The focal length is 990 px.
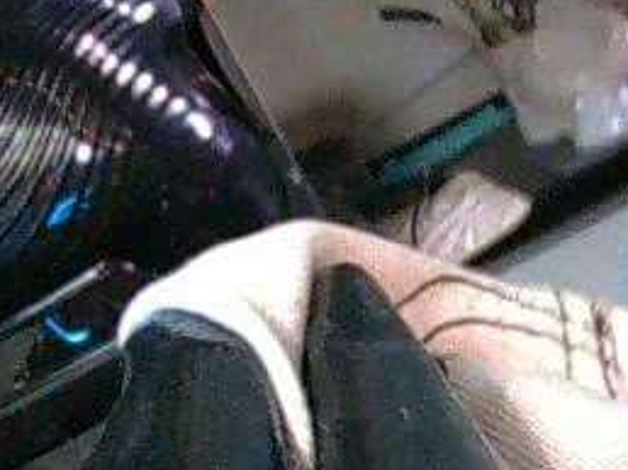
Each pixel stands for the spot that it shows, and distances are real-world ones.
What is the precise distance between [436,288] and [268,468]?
4.8 centimetres

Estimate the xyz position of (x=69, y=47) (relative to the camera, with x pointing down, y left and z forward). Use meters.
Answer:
(-0.139, 0.182, 0.713)

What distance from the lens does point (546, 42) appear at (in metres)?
1.39

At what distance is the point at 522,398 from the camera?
98 millimetres

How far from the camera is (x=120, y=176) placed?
2.372ft

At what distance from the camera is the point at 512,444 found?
9.3 centimetres

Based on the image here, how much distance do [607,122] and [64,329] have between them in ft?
2.67

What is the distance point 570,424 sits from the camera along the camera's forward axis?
0.311 ft

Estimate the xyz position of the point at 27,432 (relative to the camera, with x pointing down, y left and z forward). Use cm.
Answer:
(14.7, 21.4, 71.4)

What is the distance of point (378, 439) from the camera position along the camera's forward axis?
7.0 cm

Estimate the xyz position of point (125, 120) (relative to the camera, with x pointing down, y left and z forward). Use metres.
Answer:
(-0.085, 0.141, 0.720)

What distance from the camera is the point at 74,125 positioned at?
0.71 m

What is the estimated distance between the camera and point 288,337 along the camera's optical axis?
8.2cm

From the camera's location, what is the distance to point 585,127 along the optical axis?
1.30 metres

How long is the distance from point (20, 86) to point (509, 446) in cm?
67.0
